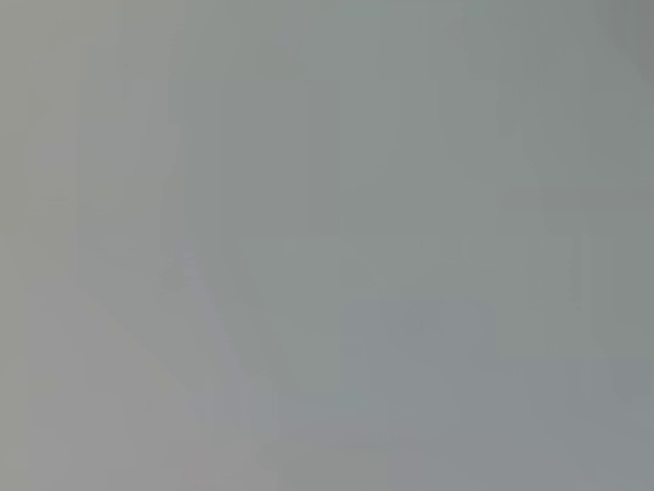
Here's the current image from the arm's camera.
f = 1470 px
Prompt: distance camera the surface at [327, 251]
Options: 0.18m | 0.80m | 0.38m
Response: 0.38m

Prompt: Taking depth into account, what's the distance between the surface at [44, 319] and the surface at [463, 190]?
Options: 0.07m | 0.04m | 0.11m | 0.03m
Response: 0.11m

Prompt: Tell me the distance between the surface at [557, 295] and the surface at [502, 465]. I need it in m. A rough figure will do.
Response: 0.04m

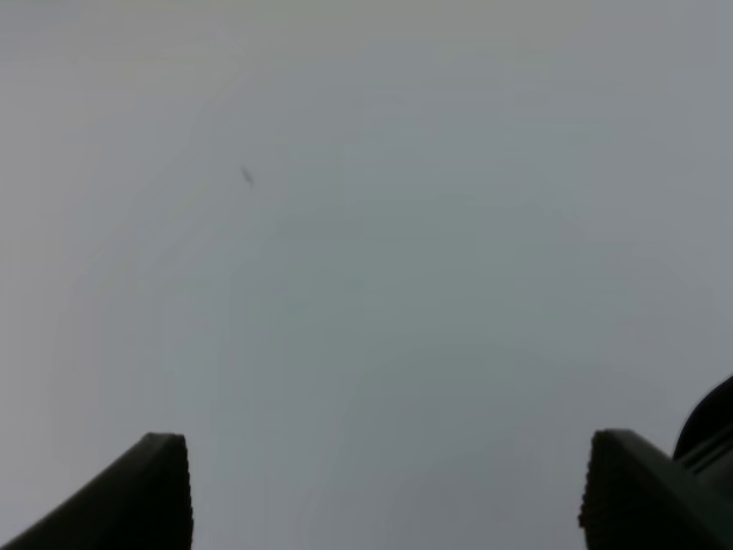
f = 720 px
Prompt: distance camera the surface at [511, 484]
Options: 0.30m | 0.98m | 0.54m
Response: 0.30m

Prompt: Taking depth into account, what's the distance between the surface at [222, 54] and the surface at [523, 392]?
Options: 0.40m | 0.21m
Response: 0.21m

Prompt: Tell me the distance between the surface at [594, 224] and the surface at [122, 175].
Options: 0.07m | 0.12m | 0.22m
Response: 0.22m

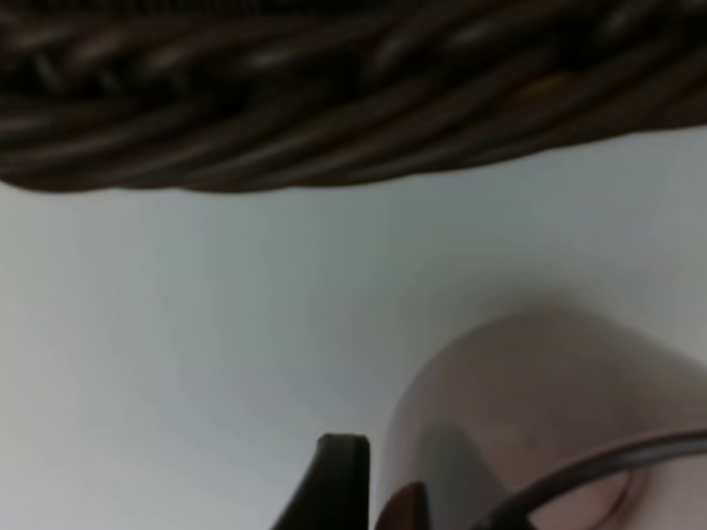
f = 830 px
Prompt: distance camera the surface at [488, 177]
Options: 0.17m | 0.11m
Response: 0.17m

Prompt: Taking depth into account, what's the distance between the surface at [488, 177] and the surface at [19, 196]?
Options: 0.22m | 0.10m
Response: 0.10m

Prompt: Tell me the distance between the surface at [411, 426] and the surface at [184, 232].
Options: 0.03m | 0.02m | 0.06m | 0.01m
Response: 0.06m

